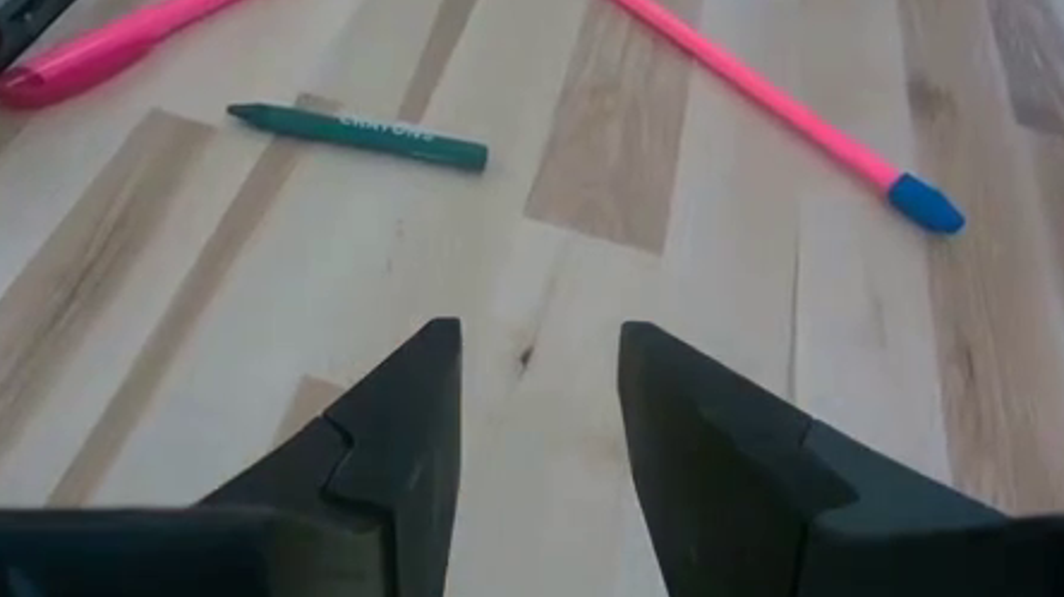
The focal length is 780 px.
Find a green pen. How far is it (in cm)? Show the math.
Pixel: (384, 137)
Opposite edges: (228, 108), (487, 157)
Size in the image = sqrt((487 - 228)**2 + (157 - 108)**2) = 264 px
Real size ~ 8.9 cm
Depth = focal length * real size / size in the image = 780 * 8.9 / 264 = 26.3 cm
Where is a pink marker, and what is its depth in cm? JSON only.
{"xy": [80, 63], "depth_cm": 26.2}
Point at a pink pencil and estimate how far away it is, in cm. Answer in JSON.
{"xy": [907, 190], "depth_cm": 27.0}
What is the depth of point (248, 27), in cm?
29.5
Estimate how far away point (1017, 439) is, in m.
0.222
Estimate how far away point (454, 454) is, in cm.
9.4
